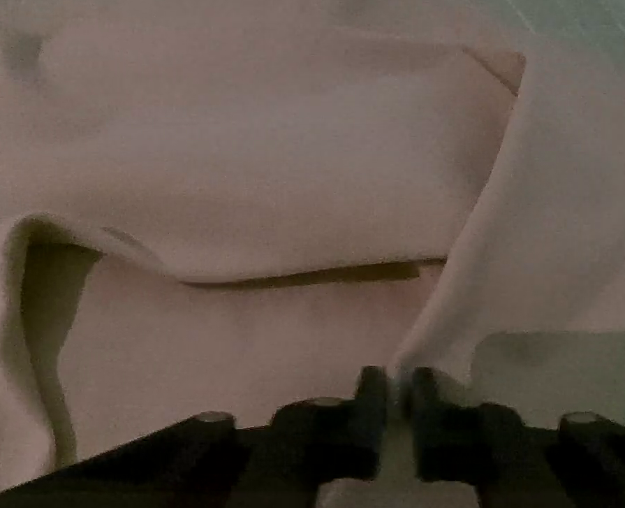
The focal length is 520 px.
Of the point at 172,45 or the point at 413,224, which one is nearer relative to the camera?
the point at 413,224

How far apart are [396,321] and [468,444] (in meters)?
0.09

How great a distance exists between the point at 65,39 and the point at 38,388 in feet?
0.53

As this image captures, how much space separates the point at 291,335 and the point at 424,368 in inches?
1.79

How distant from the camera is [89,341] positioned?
159 mm

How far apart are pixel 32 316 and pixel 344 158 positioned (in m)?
0.12

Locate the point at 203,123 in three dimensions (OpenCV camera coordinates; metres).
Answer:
(-0.041, -0.047, 0.184)

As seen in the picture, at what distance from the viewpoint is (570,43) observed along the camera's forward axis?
0.800 ft

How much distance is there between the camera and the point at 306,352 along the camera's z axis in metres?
0.17

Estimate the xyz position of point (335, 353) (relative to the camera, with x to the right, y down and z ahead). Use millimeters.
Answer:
(7, 32, 167)

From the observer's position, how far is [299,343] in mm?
167

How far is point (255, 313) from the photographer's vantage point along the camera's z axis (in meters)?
0.17

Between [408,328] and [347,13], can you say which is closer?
[408,328]

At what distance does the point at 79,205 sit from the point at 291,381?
91mm

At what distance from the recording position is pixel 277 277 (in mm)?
176

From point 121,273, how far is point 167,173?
3.7 cm

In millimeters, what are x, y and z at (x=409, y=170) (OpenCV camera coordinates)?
(32, -28, 169)

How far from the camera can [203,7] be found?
0.23 m

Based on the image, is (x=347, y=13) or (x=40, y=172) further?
(x=347, y=13)

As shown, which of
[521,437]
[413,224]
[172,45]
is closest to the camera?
[521,437]

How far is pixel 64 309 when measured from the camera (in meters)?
0.16

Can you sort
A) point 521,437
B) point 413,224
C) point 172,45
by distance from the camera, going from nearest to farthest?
point 521,437
point 413,224
point 172,45

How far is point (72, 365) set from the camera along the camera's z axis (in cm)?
15.4
